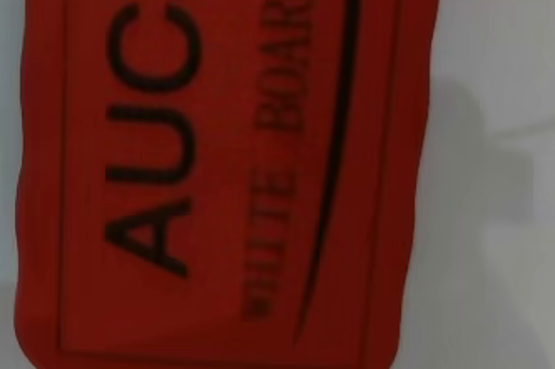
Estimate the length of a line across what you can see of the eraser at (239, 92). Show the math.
Real span ≈ 5.5 cm
Endpoints: (21, 90), (428, 95)
Span in pixels = √((428 − 21)² + (95 − 90)²) = 407 px
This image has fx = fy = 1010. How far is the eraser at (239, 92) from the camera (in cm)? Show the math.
Distance from the camera = focal length × real span / span in pixels = 1010 × 5.5 / 407 = 13.6 cm
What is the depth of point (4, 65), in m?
0.161
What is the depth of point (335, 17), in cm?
13.5
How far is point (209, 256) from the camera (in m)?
0.144
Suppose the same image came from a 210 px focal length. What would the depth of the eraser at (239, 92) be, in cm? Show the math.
Distance from the camera = focal length × real span / span in pixels = 210 × 5.5 / 407 = 2.8 cm
